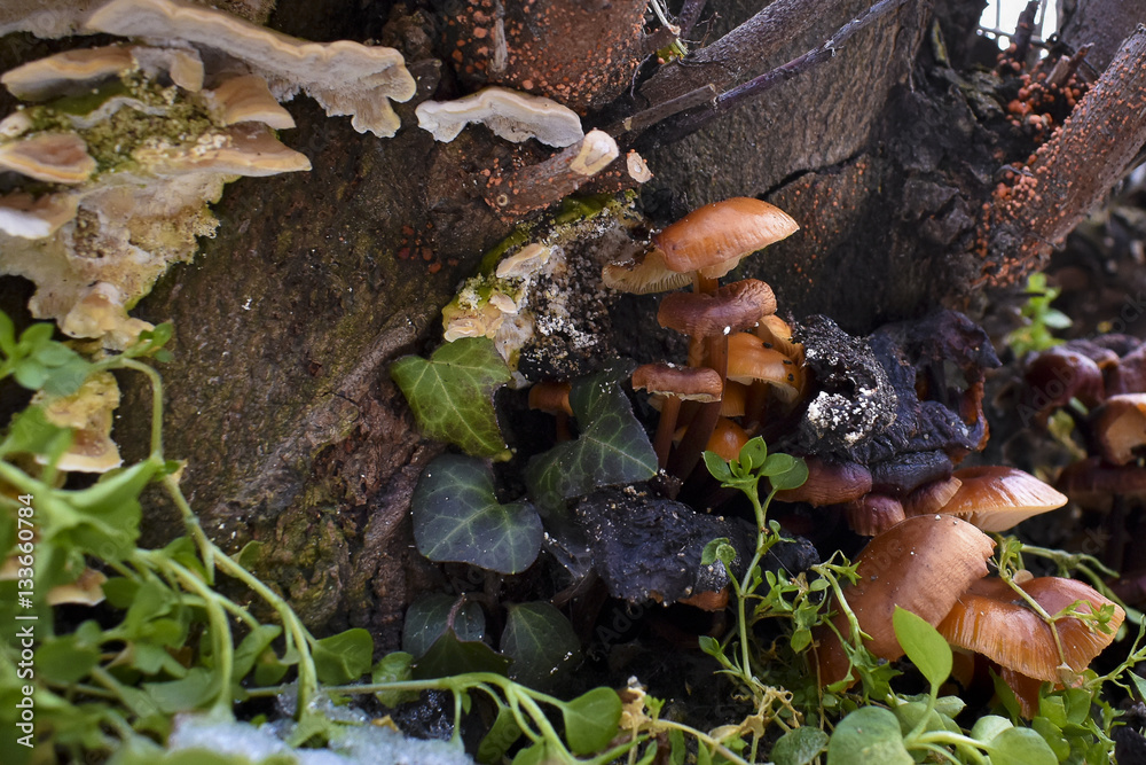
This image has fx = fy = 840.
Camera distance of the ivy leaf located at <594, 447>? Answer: 0.217 metres
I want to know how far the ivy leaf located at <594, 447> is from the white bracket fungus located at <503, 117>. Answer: 0.085 metres
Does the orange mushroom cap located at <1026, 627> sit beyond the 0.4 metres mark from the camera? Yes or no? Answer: no
